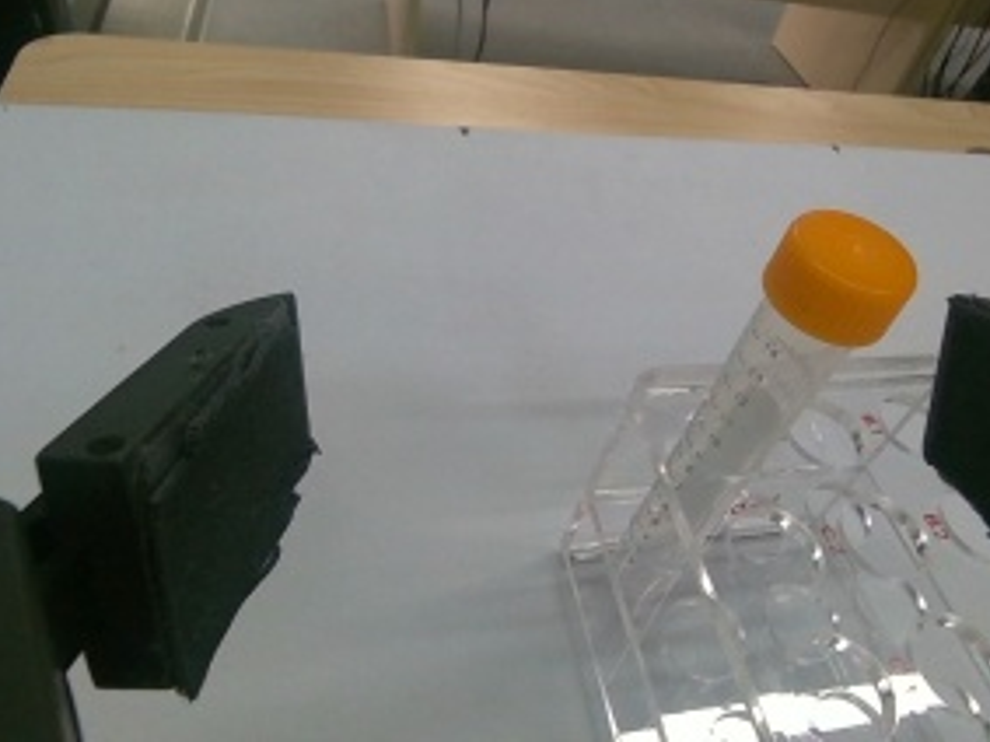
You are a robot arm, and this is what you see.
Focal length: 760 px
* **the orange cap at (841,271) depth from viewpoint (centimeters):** 11.1
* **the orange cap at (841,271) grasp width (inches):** 0.8
